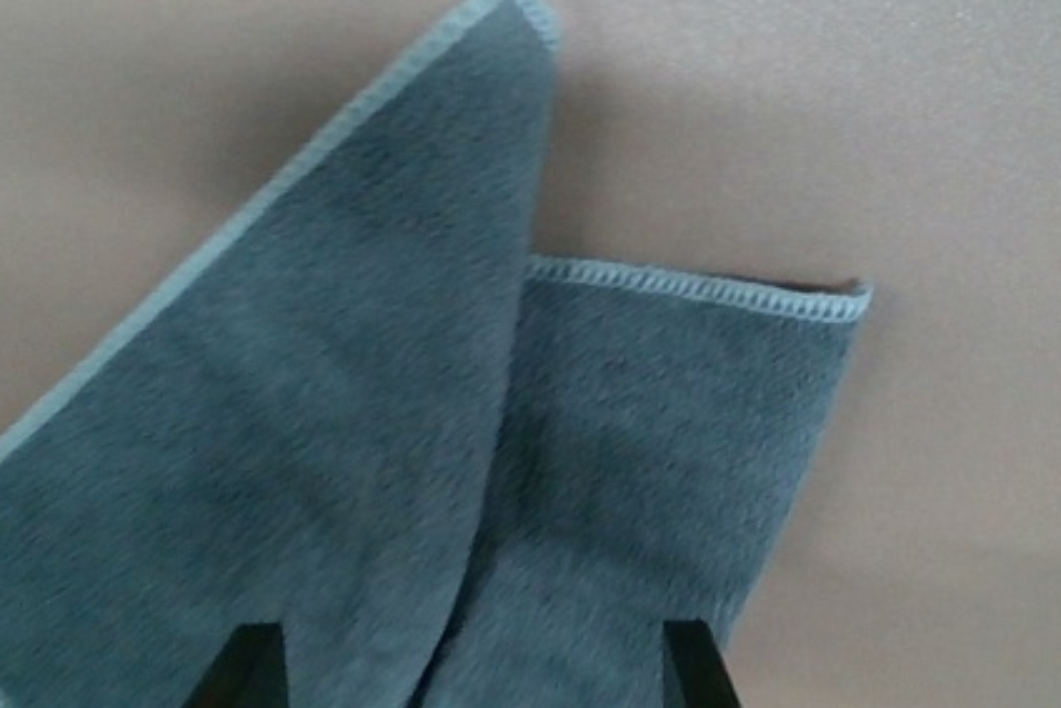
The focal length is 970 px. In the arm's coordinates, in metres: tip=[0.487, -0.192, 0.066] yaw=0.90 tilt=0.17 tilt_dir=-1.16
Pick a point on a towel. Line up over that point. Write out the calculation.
Towel: pixel (469, 459)
Going straight down, the gripper lands at: (515, 473)
Error right in the picture ≈ -0.009 m
Error up in the picture ≈ 0.008 m
Picture right, in the arm's axes = (cos(yaw), sin(yaw)) = (cos(0.90), sin(0.90)) = (0.622, 0.783)
Picture up, in the arm's axes = (-sin(yaw), cos(yaw)) = (-0.783, 0.622)
Move = error right · picture right + error up · picture up = -0.009 · (0.622, 0.783) + 0.008 · (-0.783, 0.622) = (-0.012, -0.002) m
New position = tip + move = (0.487, -0.192) + (-0.012, -0.002) = (0.475, -0.194) m
Distance to move = √((-0.012)² + (-0.002)²) = 0.012 m
Lined up already (within 0.02 m)? 0.012 < 0.02, so yes
